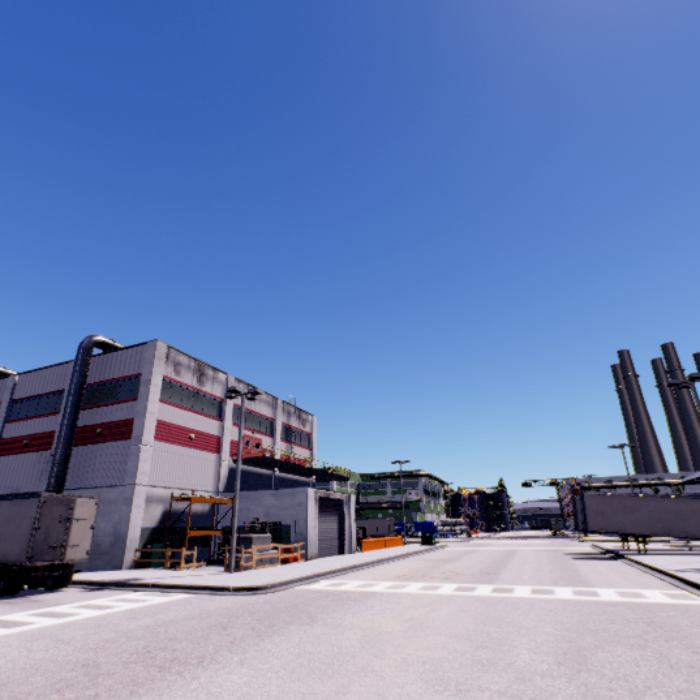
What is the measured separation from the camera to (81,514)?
18544 millimetres

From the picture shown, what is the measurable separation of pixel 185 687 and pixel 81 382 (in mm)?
28282

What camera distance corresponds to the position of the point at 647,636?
897 centimetres

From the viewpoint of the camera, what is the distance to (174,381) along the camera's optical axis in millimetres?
30640

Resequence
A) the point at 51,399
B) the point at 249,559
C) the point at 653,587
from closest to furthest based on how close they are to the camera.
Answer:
1. the point at 653,587
2. the point at 249,559
3. the point at 51,399

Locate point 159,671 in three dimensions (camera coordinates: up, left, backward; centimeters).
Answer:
(-584, 344, -716)

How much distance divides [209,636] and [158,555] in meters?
18.6

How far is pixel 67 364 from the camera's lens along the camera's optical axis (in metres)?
33.1

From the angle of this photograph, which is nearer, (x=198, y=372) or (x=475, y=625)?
(x=475, y=625)

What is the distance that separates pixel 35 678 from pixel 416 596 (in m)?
11.5

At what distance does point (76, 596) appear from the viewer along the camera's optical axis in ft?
52.5

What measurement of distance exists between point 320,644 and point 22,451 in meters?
33.6

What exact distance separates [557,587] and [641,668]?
10485mm

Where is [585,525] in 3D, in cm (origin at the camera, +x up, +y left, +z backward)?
(-1316, -1736, -3048)

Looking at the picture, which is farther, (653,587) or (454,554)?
(454,554)

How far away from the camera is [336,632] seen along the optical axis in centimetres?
971

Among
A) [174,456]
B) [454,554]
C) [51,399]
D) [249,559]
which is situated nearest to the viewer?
[249,559]

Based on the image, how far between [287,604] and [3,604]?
34.7ft

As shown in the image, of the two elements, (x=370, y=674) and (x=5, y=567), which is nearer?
(x=370, y=674)

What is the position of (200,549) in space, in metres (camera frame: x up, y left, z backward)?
(-14.83, 11.07, -29.76)

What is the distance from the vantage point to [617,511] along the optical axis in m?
30.1

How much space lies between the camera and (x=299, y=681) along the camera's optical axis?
261 inches

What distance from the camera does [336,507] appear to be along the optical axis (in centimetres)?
3465
